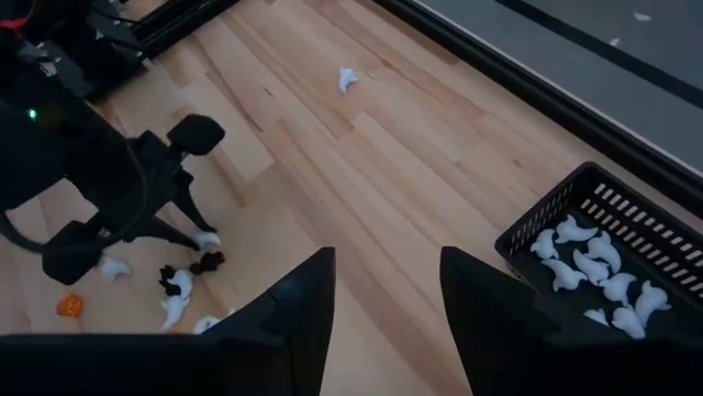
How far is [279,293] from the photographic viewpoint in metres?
0.075

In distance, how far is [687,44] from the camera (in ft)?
4.566

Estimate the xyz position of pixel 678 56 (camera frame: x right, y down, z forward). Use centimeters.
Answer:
(125.5, -54.9, 137.6)

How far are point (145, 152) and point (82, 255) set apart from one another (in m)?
0.107

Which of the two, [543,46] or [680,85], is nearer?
[680,85]

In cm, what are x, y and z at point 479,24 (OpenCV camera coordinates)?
(58.7, -80.8, 165.8)

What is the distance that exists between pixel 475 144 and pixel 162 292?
1.201 feet

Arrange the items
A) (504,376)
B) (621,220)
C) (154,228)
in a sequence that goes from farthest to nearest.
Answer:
(154,228), (621,220), (504,376)

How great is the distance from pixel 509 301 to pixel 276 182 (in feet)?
1.187

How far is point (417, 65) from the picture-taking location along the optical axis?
44.8cm

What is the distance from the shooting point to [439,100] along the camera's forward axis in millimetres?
417

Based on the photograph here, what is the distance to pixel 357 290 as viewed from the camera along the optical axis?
339mm

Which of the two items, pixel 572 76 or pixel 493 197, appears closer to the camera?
pixel 493 197

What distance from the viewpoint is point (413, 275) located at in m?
0.335

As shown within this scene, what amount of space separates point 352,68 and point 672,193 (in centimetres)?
36.2

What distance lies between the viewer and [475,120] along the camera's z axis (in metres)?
0.397

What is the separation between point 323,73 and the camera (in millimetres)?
472
